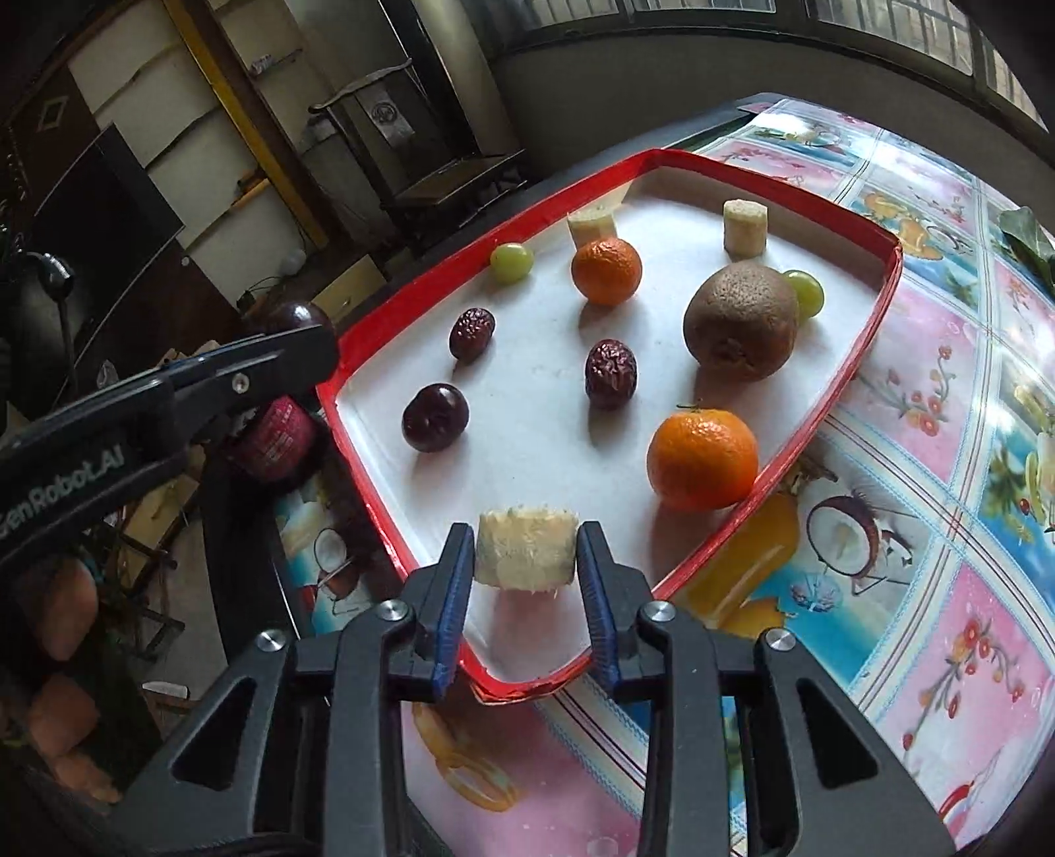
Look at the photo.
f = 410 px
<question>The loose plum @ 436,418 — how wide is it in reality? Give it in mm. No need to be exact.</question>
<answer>Approximately 25 mm.</answer>
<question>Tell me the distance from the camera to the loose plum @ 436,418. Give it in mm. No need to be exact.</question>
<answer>Approximately 164 mm.</answer>
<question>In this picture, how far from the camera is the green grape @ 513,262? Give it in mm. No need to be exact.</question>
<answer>Approximately 225 mm.</answer>
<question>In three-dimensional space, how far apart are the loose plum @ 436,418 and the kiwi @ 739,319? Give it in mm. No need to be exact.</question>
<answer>Approximately 124 mm.</answer>
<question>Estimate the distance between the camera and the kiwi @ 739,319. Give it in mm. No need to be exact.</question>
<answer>Approximately 126 mm.</answer>
